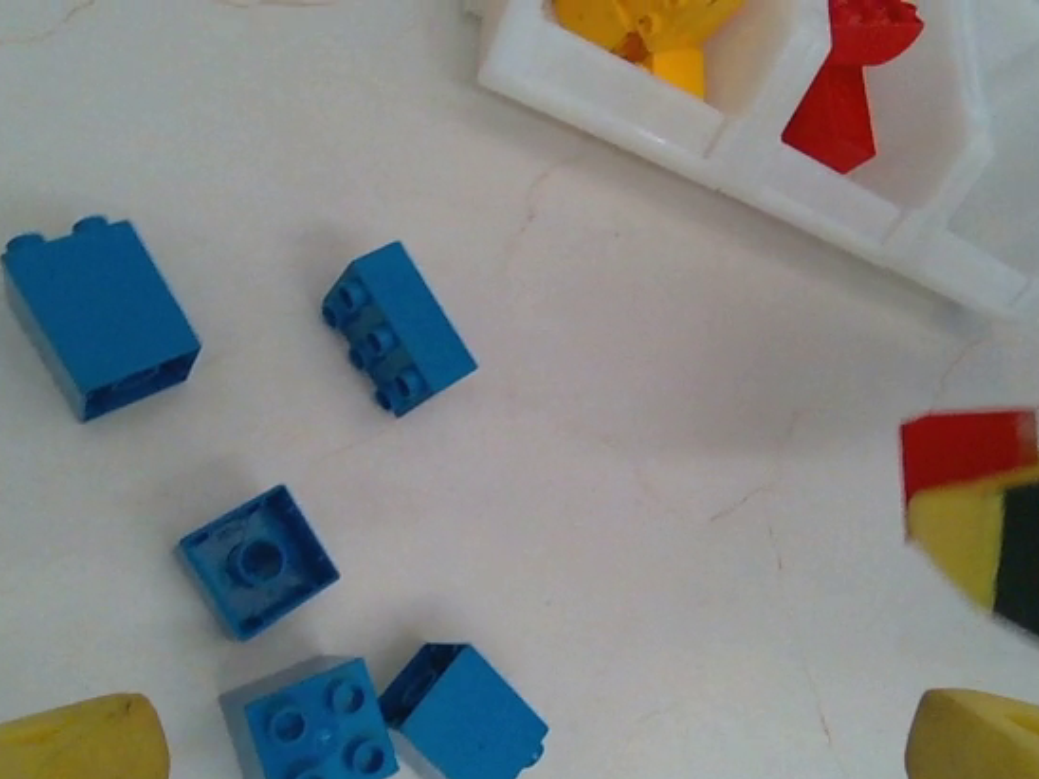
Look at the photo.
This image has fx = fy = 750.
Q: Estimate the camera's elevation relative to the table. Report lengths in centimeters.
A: About 23.3 cm
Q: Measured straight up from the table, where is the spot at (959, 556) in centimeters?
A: About 11.5 cm
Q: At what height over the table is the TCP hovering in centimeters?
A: About 14.8 cm
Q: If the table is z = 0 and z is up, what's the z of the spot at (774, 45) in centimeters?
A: About 6.8 cm
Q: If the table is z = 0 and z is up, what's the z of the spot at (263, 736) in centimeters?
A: About 3.8 cm
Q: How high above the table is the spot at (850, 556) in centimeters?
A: About 0.0 cm
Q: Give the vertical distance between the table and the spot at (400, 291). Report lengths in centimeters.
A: About 3.1 cm
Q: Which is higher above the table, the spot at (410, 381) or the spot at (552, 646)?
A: The spot at (410, 381)
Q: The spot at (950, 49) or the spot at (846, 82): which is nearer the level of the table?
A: The spot at (846, 82)
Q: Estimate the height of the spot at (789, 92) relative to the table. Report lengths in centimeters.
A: About 6.3 cm
